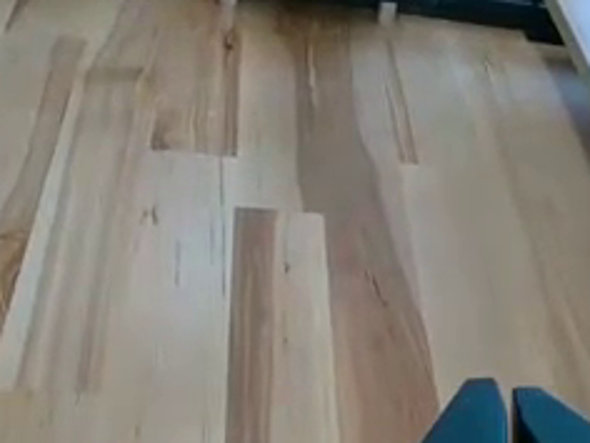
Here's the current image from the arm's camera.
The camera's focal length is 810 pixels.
In terms of depth, which comes first from the camera: point (158, 221) or point (131, 401)?
Answer: point (131, 401)
Compute the depth of point (343, 314) in camera coordinates. In cm, please.
Answer: 37.1
How much distance separates the camera from point (541, 61) in cm?
Answer: 56.8
What distance is point (503, 391) from the camera at in cm?
Answer: 34.5
